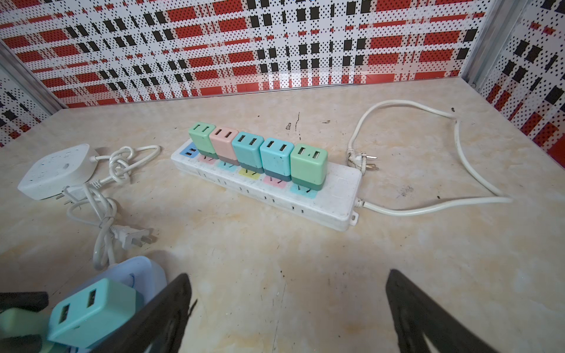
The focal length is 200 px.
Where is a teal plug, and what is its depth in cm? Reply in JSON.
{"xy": [87, 316], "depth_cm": 14.3}
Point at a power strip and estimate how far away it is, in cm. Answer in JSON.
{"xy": [326, 206], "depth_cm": 23.3}
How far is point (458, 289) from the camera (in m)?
0.190
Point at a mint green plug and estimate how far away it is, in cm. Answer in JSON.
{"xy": [309, 158], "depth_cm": 22.2}
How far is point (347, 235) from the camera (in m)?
0.239
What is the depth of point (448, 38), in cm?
44.5
